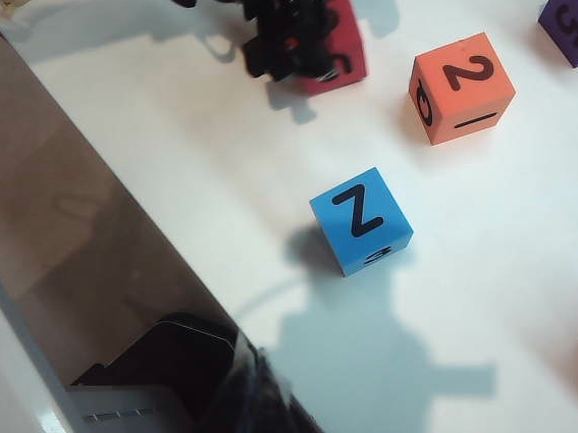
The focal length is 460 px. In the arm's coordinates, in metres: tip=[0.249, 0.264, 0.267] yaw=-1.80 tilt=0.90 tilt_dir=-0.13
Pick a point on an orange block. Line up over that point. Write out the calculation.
Orange block: at (462, 91)
Spot straight below the gripper: (330, 358)
Offset right in the image ~ 0.092 m
Offset up in the image ~ 0.170 m
Image right, in the arm's axes = (cos(yaw), sin(yaw)) = (cos(-1.80), sin(-1.80)) = (-0.227, -0.974)
Image up, in the arm's axes = (-sin(yaw), cos(yaw)) = (0.974, -0.227)
Move = offset right * image right + offset up * image up = 0.092 * (-0.227, -0.974) + 0.170 * (0.974, -0.227) = (0.145, -0.128) m
Goal = tip + move = (0.249, 0.264) + (0.145, -0.128) = (0.394, 0.136) m
Distance to move = sqrt(0.145**2 + (-0.128)**2) = 0.193 m
Lined up to begin with (within 0.02 m)? 0.193 >= 0.02, so no
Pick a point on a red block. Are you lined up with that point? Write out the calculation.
Red block: at (345, 41)
Spot straight below the gripper: (330, 358)
Offset right in the image ~ 0.014 m
Offset up in the image ~ 0.213 m
Image right, in the arm's axes = (cos(yaw), sin(yaw)) = (cos(-1.80), sin(-1.80)) = (-0.227, -0.974)
Image up, in the arm's axes = (-sin(yaw), cos(yaw)) = (0.974, -0.227)
Move = offset right * image right + offset up * image up = 0.014 * (-0.227, -0.974) + 0.213 * (0.974, -0.227) = (0.204, -0.062) m
Goal = tip + move = (0.249, 0.264) + (0.204, -0.062) = (0.453, 0.202) m
Distance to move = sqrt(0.204**2 + (-0.062)**2) = 0.213 m
Lined up (within 0.02 m)? 0.213 >= 0.02, so no
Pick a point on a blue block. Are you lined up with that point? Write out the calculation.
Blue block: at (360, 218)
Spot straight below the gripper: (330, 358)
Offset right in the image ~ 0.022 m
Offset up in the image ~ 0.084 m
Image right, in the arm's axes = (cos(yaw), sin(yaw)) = (cos(-1.80), sin(-1.80)) = (-0.227, -0.974)
Image up, in the arm's axes = (-sin(yaw), cos(yaw)) = (0.974, -0.227)
Move = offset right * image right + offset up * image up = 0.022 * (-0.227, -0.974) + 0.084 * (0.974, -0.227) = (0.077, -0.040) m
Goal = tip + move = (0.249, 0.264) + (0.077, -0.040) = (0.326, 0.224) m
Distance to move = sqrt(0.077**2 + (-0.040)**2) = 0.087 m
Lined up (within 0.02 m)? 0.087 >= 0.02, so no
